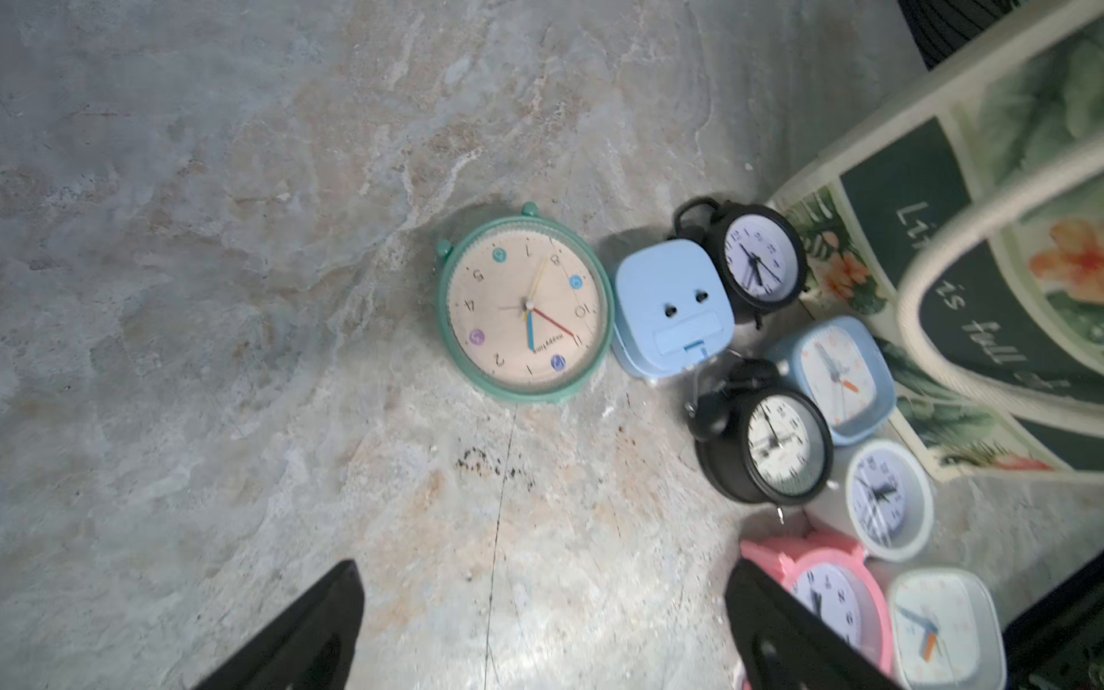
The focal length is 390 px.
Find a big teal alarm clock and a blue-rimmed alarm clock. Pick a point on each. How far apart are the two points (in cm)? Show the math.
Big teal alarm clock: at (523, 291), depth ≈ 27.4 cm
Blue-rimmed alarm clock: at (673, 322), depth ≈ 28.7 cm
Difference across the image ≈ 11.2 cm
Depth difference = 28.7 - 27.4 = 1.3 cm
Distance = √(difference across the image² + depth difference²) = √(11.2² + 1.3²) = 11.3 cm
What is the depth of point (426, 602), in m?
0.251
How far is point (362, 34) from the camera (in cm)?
31.4
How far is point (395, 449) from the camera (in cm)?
26.3
